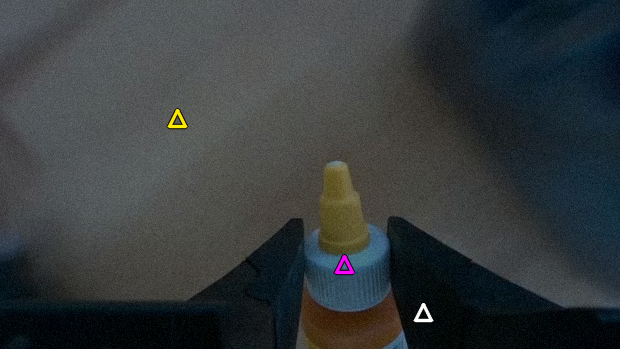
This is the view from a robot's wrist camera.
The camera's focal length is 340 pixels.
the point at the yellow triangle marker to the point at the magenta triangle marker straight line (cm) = 14
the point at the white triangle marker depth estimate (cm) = 7
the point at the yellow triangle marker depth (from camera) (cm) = 19
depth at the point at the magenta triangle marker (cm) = 9
